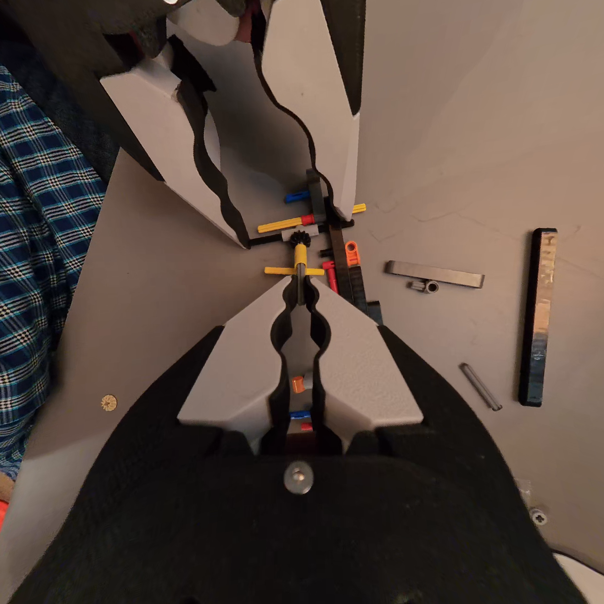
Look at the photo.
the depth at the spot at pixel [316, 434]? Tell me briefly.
The spot at pixel [316, 434] has a depth from the camera of 17.7 centimeters.
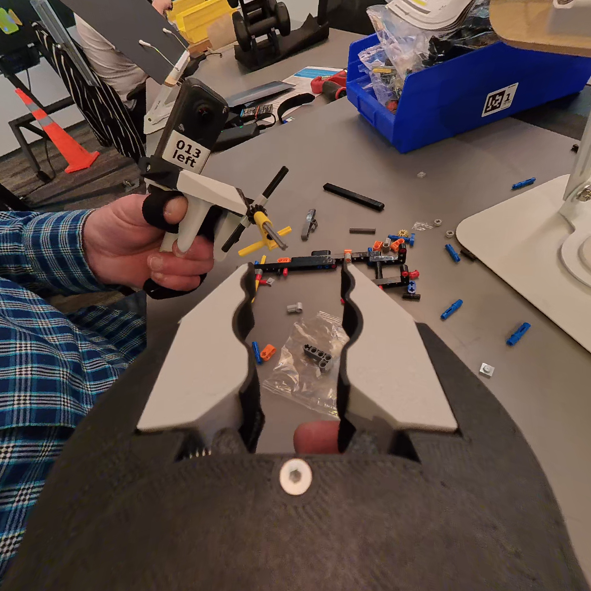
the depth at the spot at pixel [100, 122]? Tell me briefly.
The spot at pixel [100, 122] has a depth from the camera of 161.8 centimeters.
